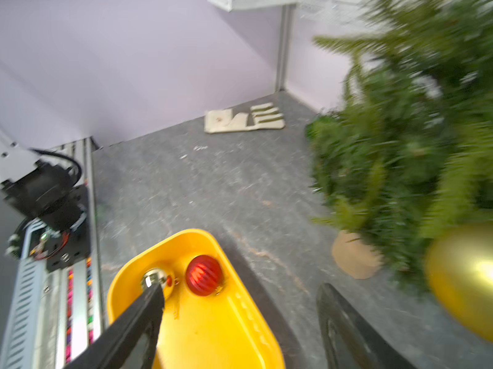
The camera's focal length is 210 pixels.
Operator: Fingertips: closer than 3 in to the gold ball located at 478,268? Write 1 for yes and 0 for no.
Robot: 0
Operator: Give the straight-line distance between the ribbed red ornament located at 204,272 and the tool tip. Answer in inches. Answer in a sentence.
Robot: Measured at the fingertips, my distance to the ribbed red ornament located at 204,272 is 9.6 in.
